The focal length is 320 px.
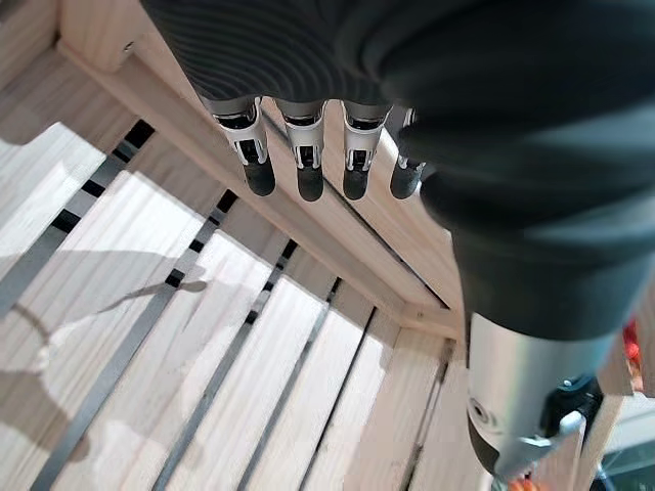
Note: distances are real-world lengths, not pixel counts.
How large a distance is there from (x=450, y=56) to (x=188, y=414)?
11.87 inches

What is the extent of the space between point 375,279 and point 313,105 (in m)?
0.270

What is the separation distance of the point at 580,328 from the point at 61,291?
0.271m

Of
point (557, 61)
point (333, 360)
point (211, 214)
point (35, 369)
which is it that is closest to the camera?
point (557, 61)

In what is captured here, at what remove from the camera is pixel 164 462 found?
0.257 m

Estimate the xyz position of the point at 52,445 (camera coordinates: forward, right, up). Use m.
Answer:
(0.209, -0.184, -0.118)

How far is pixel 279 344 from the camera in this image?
32.2 centimetres

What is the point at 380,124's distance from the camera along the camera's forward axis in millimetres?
133

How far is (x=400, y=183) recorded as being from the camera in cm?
15.4

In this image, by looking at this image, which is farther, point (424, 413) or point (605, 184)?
point (424, 413)

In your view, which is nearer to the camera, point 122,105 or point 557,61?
point 557,61

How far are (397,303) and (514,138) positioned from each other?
1.180 ft

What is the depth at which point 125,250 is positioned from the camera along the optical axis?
9.26 inches

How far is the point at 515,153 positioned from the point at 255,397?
0.311 meters

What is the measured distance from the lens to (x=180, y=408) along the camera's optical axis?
0.262 metres

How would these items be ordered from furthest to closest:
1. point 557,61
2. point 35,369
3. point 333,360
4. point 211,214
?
point 333,360 → point 211,214 → point 35,369 → point 557,61

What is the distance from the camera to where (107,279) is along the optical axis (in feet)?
0.749

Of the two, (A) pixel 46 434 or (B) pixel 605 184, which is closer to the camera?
(B) pixel 605 184

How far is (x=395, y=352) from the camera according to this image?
0.432 m

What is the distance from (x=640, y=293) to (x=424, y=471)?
0.364 metres

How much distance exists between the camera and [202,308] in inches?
10.66

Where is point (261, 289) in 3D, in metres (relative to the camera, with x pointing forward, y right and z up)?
(0.308, -0.070, -0.024)

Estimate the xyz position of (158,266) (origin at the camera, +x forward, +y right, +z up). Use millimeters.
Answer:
(249, -136, -1)
